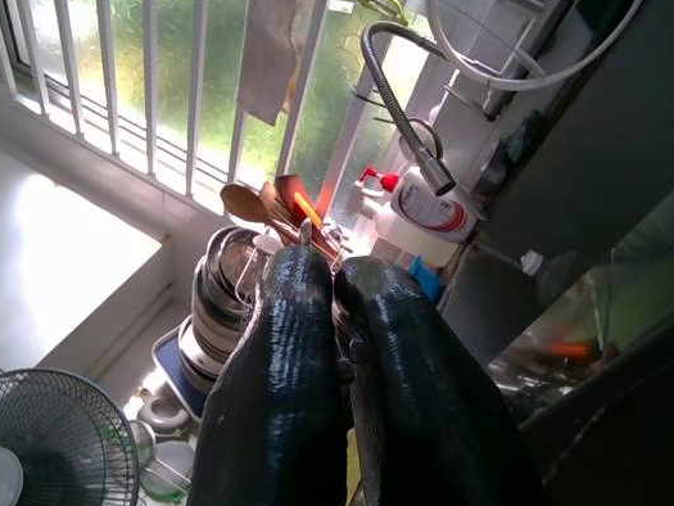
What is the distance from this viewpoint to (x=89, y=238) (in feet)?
4.088

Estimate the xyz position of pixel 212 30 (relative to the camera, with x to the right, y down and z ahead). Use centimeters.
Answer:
(-22.4, -40.0, 93.7)

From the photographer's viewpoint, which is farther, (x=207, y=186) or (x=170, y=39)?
(x=207, y=186)

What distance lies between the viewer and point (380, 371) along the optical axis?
6.8 cm

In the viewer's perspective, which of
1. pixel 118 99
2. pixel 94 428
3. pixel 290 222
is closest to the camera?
pixel 94 428

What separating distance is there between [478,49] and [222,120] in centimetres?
57.3

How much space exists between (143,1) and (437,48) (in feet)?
1.966

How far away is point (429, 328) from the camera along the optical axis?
0.232 feet

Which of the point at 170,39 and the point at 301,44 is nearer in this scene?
the point at 301,44

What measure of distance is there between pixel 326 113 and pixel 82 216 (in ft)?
2.366

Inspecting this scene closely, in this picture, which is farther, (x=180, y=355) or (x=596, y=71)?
(x=180, y=355)

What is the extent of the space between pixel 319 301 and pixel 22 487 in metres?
0.795

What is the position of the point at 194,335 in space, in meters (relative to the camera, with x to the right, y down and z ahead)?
(-0.331, 0.192, 1.196)

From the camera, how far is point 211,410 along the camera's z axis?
0.064m

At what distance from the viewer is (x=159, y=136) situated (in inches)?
46.09

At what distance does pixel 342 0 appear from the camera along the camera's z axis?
77.7 cm

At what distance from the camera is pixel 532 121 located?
0.619m

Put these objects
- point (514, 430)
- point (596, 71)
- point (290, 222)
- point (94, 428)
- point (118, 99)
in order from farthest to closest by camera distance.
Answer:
1. point (118, 99)
2. point (290, 222)
3. point (94, 428)
4. point (596, 71)
5. point (514, 430)

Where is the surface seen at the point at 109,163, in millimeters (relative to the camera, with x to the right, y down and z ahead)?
(-555, -218, 1257)

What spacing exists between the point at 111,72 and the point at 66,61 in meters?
0.128

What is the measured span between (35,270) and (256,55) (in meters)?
0.716

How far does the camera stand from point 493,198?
2.324 ft

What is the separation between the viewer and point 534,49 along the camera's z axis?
576mm
